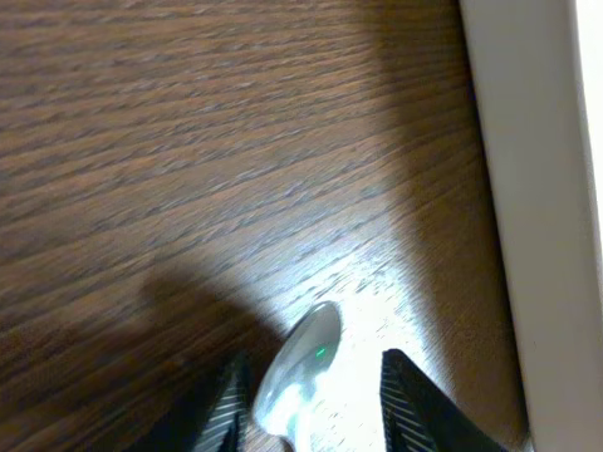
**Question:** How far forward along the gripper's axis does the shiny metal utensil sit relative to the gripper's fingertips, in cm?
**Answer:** About 0.8 centimetres.

